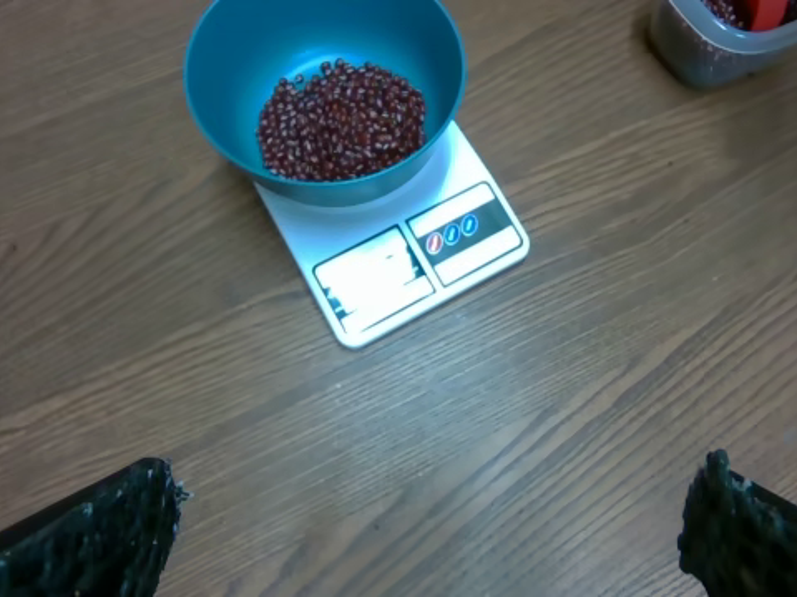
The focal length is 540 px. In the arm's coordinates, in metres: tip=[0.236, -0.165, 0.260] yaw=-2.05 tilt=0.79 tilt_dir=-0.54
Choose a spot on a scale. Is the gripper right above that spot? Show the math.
Scale: pixel (392, 254)
Spot straight below the gripper: (413, 485)
Gap right in the image ≈ -0.018 m
Gap up in the image ≈ 0.152 m
Image right, in the arm's axes = (cos(yaw), sin(yaw)) = (cos(-2.05), sin(-2.05)) = (-0.461, -0.887)
Image up, in the arm's axes = (-sin(yaw), cos(yaw)) = (0.887, -0.461)
Move = gap right * image right + gap up * image up = -0.018 * (-0.461, -0.887) + 0.152 * (0.887, -0.461) = (0.143, -0.054) m
Goal = tip + move = (0.236, -0.165) + (0.143, -0.054) = (0.379, -0.219) m
Distance to move = sqrt(0.143^2 + (-0.054)^2) = 0.153 m
Lined up (within 0.02 m)? 0.153 >= 0.02, so no
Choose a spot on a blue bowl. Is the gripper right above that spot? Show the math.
Blue bowl: pixel (263, 40)
Spot straight below the gripper: (413, 485)
Gap right in the image ≈ -0.110 m
Gap up in the image ≈ 0.286 m
Image right, in the arm's axes = (cos(yaw), sin(yaw)) = (cos(-2.05), sin(-2.05)) = (-0.461, -0.887)
Image up, in the arm's axes = (-sin(yaw), cos(yaw)) = (0.887, -0.461)
Move = gap right * image right + gap up * image up = -0.110 * (-0.461, -0.887) + 0.286 * (0.887, -0.461) = (0.304, -0.034) m
Goal = tip + move = (0.236, -0.165) + (0.304, -0.034) = (0.540, -0.199) m
Distance to move = sqrt(0.304^2 + (-0.034)^2) = 0.306 m
Lined up (within 0.02 m)? 0.306 >= 0.02, so no
